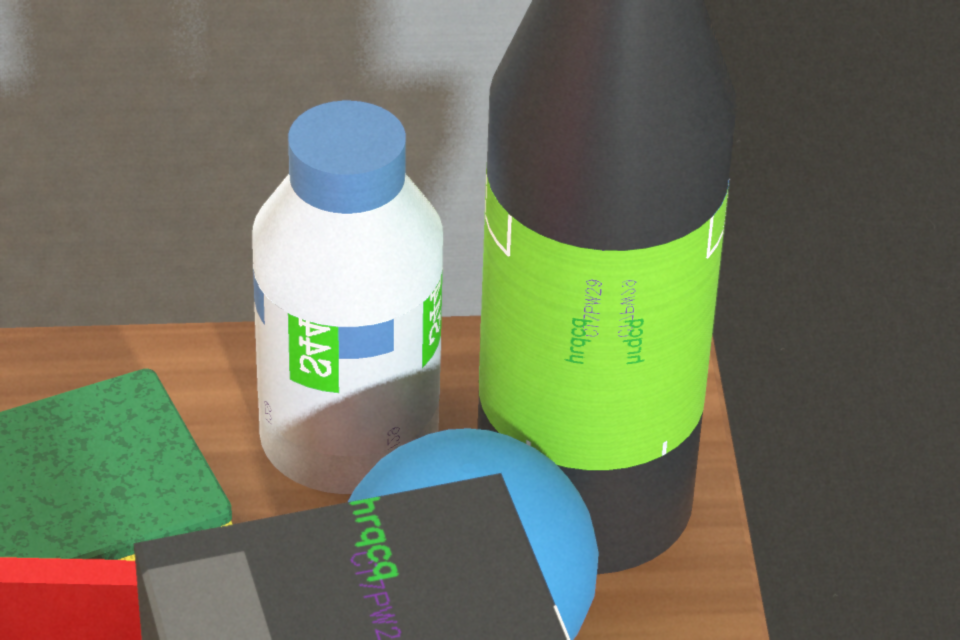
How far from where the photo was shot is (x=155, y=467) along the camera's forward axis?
749 mm

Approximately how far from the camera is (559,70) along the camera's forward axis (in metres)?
0.659

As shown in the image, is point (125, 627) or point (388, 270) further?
point (388, 270)

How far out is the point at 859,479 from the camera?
2071 mm

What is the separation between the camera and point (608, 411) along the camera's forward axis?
0.716 metres

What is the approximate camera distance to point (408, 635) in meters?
0.364

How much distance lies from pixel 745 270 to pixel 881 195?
0.497 ft

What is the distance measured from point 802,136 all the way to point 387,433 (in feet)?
5.367

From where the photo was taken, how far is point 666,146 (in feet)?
2.178

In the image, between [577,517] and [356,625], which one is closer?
[356,625]

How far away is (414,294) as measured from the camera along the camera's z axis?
0.737 metres

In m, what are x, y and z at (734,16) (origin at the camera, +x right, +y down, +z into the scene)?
(0.223, -0.266, 2.485)

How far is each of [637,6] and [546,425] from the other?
12.6 centimetres

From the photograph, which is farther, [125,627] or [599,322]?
[599,322]

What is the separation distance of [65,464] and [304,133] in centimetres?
11.0

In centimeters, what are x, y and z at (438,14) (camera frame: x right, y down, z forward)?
(-1.7, -12.4, 115.1)

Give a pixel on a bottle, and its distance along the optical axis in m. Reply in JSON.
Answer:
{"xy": [346, 300], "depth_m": 0.729}

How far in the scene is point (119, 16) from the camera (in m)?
1.141
